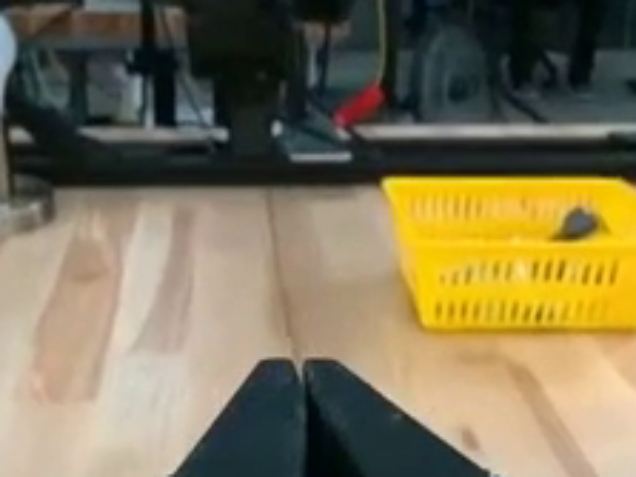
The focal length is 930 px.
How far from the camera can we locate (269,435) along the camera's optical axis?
0.084m

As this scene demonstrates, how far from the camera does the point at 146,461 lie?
399 mm

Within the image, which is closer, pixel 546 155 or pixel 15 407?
pixel 15 407

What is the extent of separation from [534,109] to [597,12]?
0.478 metres

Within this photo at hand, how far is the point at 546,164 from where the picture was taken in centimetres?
79.6

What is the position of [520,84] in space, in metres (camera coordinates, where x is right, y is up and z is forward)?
(0.807, 0.622, 3.866)

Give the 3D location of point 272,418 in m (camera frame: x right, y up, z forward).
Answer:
(-0.005, -0.017, 0.088)

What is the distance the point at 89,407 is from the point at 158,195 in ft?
1.029

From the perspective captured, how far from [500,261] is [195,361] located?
0.169 meters

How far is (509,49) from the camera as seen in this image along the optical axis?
381.8 centimetres

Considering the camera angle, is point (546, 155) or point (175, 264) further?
point (546, 155)

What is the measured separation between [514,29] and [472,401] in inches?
138.59

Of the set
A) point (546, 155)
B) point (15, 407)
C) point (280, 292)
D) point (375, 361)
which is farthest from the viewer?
point (546, 155)

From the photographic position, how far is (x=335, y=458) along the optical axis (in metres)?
0.086

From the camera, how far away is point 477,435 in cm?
43.2

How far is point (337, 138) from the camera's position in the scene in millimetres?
792

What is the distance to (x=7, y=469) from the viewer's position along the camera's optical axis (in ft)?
1.266

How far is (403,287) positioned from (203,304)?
0.124 metres

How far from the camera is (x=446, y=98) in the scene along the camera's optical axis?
11.879ft

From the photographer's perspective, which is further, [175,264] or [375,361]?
[175,264]

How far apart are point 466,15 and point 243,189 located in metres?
3.137

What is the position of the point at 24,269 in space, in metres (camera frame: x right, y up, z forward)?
(-0.190, -0.020, 0.585)

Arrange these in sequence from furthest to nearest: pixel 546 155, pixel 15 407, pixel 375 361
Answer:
pixel 546 155, pixel 375 361, pixel 15 407
